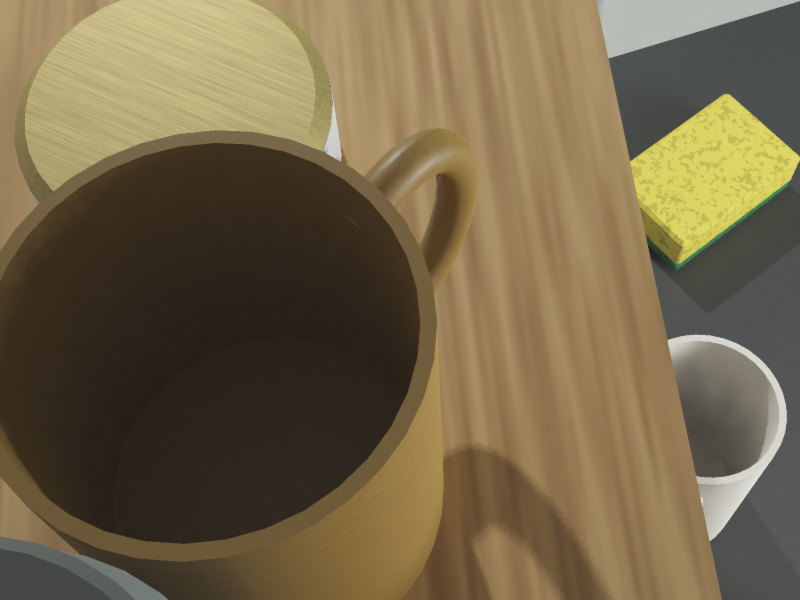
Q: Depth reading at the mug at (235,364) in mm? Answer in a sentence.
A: I'd say 317 mm.
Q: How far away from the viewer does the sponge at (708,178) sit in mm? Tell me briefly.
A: Roughly 665 mm from the viewpoint.
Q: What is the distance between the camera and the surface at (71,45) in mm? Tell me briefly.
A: Depth: 327 mm.
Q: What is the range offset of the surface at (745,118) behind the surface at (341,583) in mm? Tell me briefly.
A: About 440 mm further away.
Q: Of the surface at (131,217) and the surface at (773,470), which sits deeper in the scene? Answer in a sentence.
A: The surface at (773,470) is deeper.
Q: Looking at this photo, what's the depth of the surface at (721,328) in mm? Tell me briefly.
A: 657 mm, roughly.
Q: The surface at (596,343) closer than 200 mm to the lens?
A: no
